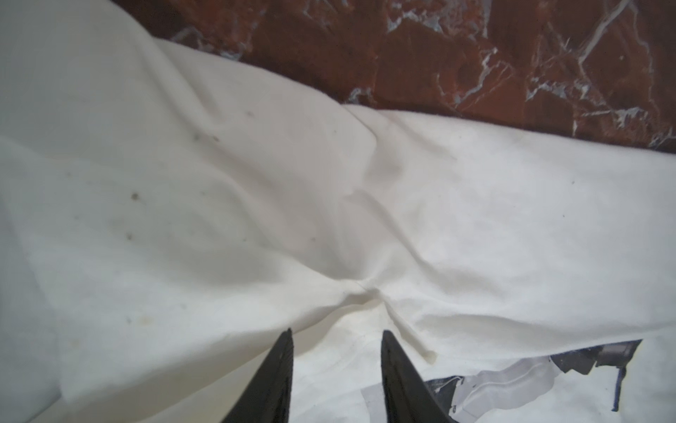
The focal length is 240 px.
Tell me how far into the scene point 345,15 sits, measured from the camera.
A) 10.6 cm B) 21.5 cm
A)
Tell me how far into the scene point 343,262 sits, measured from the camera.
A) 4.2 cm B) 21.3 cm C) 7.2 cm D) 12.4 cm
D)
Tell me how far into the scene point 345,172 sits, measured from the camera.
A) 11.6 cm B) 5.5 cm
A)
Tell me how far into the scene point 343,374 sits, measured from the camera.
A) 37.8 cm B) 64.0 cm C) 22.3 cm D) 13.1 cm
D)
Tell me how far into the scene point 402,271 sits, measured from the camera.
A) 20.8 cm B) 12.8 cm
B)
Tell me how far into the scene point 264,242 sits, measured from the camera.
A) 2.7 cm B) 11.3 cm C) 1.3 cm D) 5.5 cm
B)
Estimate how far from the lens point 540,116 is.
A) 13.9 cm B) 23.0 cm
A)
